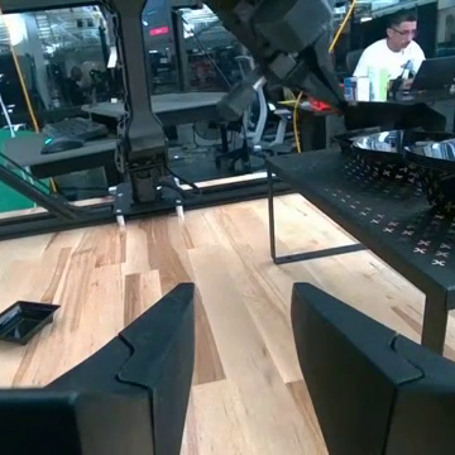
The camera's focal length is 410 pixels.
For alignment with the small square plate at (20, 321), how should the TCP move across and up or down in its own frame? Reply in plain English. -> Aligning the claw with the small square plate at (20, 321) in the gripper's own frame takes 22.4 centimeters to the left and 19.5 centimeters down.
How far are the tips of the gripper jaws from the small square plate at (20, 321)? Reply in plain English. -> The fingertips are 41.5 centimeters from the small square plate at (20, 321).
